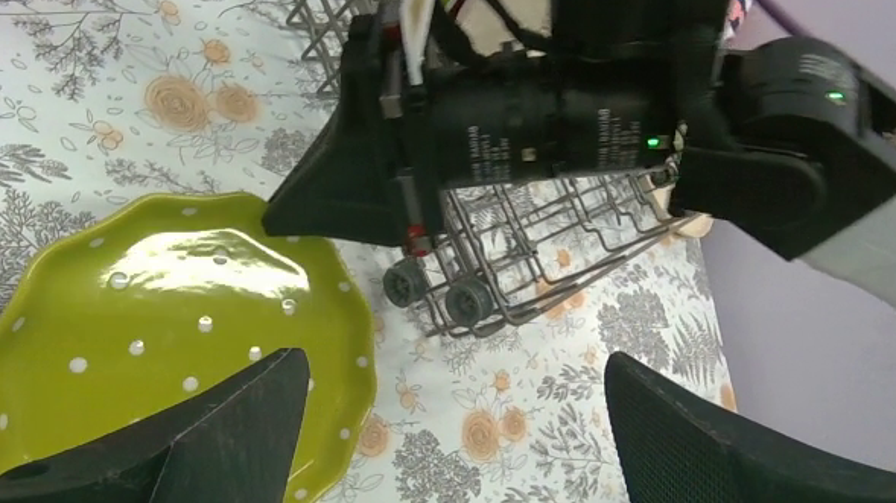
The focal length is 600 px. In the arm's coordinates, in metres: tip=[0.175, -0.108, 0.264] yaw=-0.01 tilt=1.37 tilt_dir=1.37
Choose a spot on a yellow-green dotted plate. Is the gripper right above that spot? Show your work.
Yellow-green dotted plate: pixel (149, 306)
Going straight down, the gripper lands at: (136, 459)
Gap right in the image ≈ -0.022 m (as if seen from straight overhead; perspective puts the point's pixel right of the landing spot)
Gap up in the image ≈ 0.069 m
Image right, in the arm's axes = (cos(yaw), sin(yaw)) = (cos(-0.01), sin(-0.01)) = (1.000, -0.010)
Image up, in the arm's axes = (-sin(yaw), cos(yaw)) = (0.010, 1.000)
Move = gap right × image right + gap up × image up = -0.022 × (1.000, -0.010) + 0.069 × (0.010, 1.000) = (-0.021, 0.069) m
Goal = tip + move = (0.175, -0.108) + (-0.021, 0.069) = (0.154, -0.039) m
Distance to move = √((-0.021)² + 0.069²) = 0.072 m
Lined up (within 0.02 m)? 0.072 ≥ 0.02, so no
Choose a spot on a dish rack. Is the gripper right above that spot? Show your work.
Dish rack: pixel (521, 249)
Going straight down, the gripper lands at: (136, 459)
Gap right in the image ≈ 0.297 m
Gap up in the image ≈ 0.226 m
Image right, in the arm's axes = (cos(yaw), sin(yaw)) = (cos(-0.01), sin(-0.01)) = (1.000, -0.010)
Image up, in the arm's axes = (-sin(yaw), cos(yaw)) = (0.010, 1.000)
Move = gap right × image right + gap up × image up = 0.297 × (1.000, -0.010) + 0.226 × (0.010, 1.000) = (0.299, 0.223) m
Goal = tip + move = (0.175, -0.108) + (0.299, 0.223) = (0.474, 0.115) m
Distance to move = √(0.299² + 0.223²) = 0.373 m
Lined up (within 0.02 m)? 0.373 ≥ 0.02, so no
